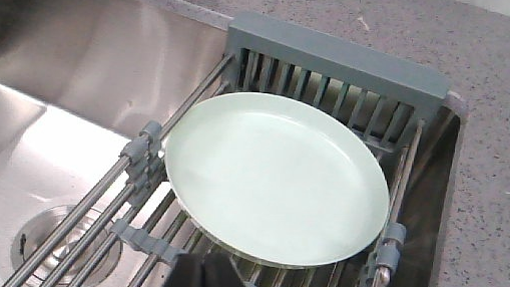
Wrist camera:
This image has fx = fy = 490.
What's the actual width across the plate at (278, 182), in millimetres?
The plate at (278, 182): about 170 millimetres.
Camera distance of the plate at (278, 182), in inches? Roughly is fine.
It's about 15 inches away.
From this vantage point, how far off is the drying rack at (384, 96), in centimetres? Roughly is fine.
Close to 41 centimetres.
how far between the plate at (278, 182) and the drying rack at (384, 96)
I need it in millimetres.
Somewhere around 120 millimetres.
